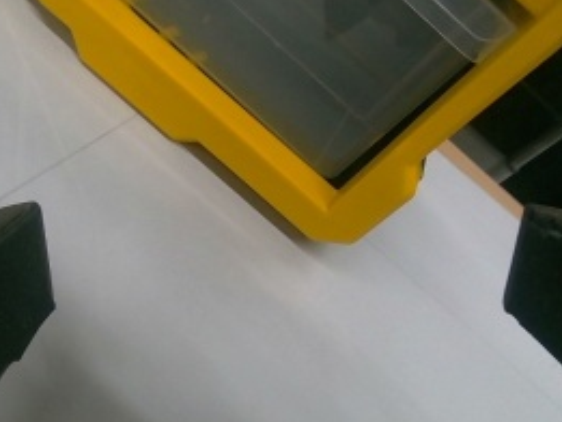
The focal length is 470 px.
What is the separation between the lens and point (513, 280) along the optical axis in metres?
0.093

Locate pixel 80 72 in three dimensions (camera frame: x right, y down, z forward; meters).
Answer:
(-0.076, -0.053, 0.170)

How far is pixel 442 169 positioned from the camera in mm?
327

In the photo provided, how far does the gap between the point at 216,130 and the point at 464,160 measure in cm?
31.7

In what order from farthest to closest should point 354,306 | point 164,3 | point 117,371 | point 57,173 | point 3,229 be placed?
point 354,306 → point 164,3 → point 57,173 → point 117,371 → point 3,229

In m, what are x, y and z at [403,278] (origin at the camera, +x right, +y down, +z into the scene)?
(0.055, 0.031, 0.219)

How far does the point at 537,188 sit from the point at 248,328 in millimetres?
1588

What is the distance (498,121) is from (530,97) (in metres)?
0.103

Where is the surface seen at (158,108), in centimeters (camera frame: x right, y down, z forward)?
(-4.6, -3.8, 17.2)

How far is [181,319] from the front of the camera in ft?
0.449

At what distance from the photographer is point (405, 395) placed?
0.574 ft

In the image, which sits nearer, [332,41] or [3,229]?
[3,229]

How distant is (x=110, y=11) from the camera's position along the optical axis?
6.38 inches

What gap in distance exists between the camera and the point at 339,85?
0.516 feet

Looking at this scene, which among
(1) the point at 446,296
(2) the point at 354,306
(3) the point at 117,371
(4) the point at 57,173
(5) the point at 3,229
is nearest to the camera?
(5) the point at 3,229

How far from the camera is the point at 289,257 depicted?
0.181m

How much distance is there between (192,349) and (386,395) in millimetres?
76

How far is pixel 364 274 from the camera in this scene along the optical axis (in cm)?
20.3

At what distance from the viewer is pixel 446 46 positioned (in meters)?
0.139

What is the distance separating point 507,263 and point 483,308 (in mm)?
62

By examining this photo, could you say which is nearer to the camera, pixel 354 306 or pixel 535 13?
pixel 535 13

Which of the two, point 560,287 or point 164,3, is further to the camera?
point 164,3

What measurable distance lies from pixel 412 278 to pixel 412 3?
13.0 cm
